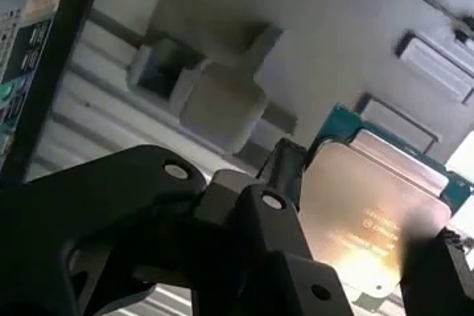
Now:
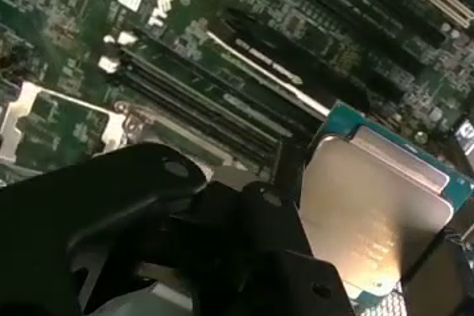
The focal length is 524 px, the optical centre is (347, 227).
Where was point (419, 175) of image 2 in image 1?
moved
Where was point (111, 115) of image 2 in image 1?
out of view
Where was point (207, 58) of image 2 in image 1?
out of view
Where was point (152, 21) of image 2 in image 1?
out of view
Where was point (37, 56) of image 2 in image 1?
out of view
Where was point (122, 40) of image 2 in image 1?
out of view
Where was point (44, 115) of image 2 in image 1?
out of view
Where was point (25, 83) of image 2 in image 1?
out of view
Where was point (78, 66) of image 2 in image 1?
out of view
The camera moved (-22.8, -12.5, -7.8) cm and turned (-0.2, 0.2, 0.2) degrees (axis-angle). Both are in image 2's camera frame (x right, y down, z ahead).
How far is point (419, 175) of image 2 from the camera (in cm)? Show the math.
Same point in image 1: it moved, so can't triangulate
Depth ≈ 13.8 cm
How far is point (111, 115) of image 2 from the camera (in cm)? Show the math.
Same point in image 1: out of view, so can't triangulate
Depth ≈ 33.6 cm
